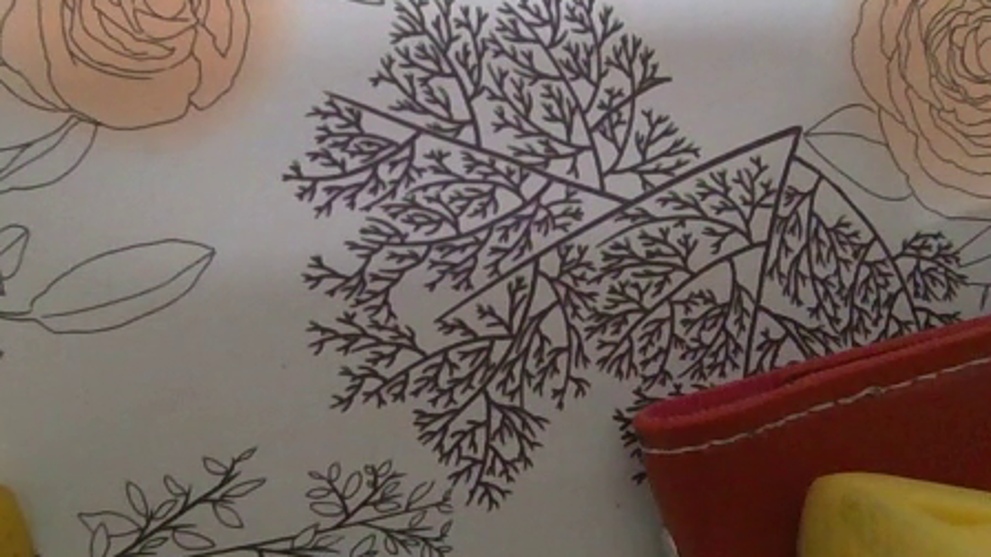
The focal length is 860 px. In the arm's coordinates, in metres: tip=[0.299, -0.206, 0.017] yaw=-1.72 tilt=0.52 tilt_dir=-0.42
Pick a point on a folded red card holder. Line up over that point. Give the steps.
Folded red card holder: at (881, 425)
Going straight down, the gripper lands at: (432, 494)
Offset right in the image ~ 0.047 m
Offset up in the image ~ 0.009 m
Image right, in the arm's axes = (cos(yaw), sin(yaw)) = (cos(-1.72), sin(-1.72)) = (-0.149, -0.989)
Image up, in the arm's axes = (-sin(yaw), cos(yaw)) = (0.989, -0.149)
Move = offset right * image right + offset up * image up = 0.047 * (-0.149, -0.989) + 0.009 * (0.989, -0.149) = (0.002, -0.048) m
Goal = tip + move = (0.299, -0.206) + (0.002, -0.048) = (0.301, -0.254) m
Distance to move = sqrt(0.002**2 + (-0.048)**2) = 0.048 m
Lined up already (within 0.02 m)? 0.048 >= 0.02, so no
